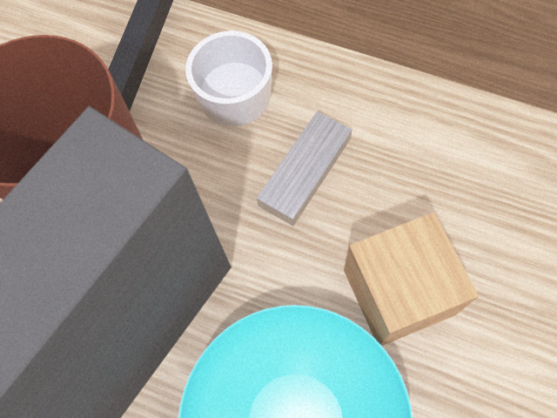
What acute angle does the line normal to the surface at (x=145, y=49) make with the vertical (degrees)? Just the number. 90
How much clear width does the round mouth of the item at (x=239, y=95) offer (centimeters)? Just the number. 5.0
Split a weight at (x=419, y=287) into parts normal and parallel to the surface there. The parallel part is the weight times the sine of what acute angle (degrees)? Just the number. 0
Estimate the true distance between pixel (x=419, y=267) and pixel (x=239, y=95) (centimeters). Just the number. 18.0
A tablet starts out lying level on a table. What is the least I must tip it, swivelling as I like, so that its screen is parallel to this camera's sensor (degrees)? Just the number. 22
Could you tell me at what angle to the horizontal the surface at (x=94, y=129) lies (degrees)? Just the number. 0
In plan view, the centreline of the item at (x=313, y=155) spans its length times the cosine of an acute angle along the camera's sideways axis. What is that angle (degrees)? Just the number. 58
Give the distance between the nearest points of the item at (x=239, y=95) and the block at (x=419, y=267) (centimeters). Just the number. 12.1
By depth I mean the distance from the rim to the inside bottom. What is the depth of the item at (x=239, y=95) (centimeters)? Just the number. 2.7
